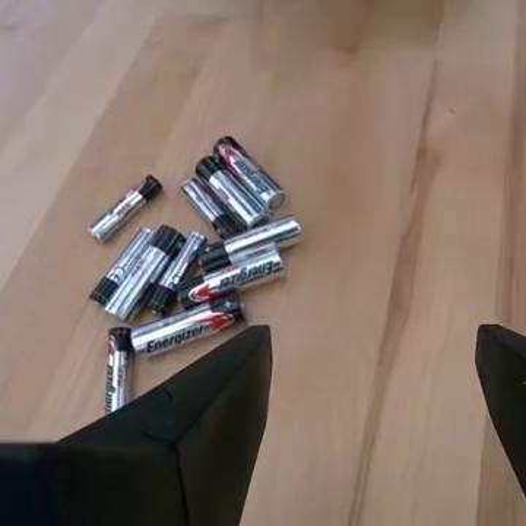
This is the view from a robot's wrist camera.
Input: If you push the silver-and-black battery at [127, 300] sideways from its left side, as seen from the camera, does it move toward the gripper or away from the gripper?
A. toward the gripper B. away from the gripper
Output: A
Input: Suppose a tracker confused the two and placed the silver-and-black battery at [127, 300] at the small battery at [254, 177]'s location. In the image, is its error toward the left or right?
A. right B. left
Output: A
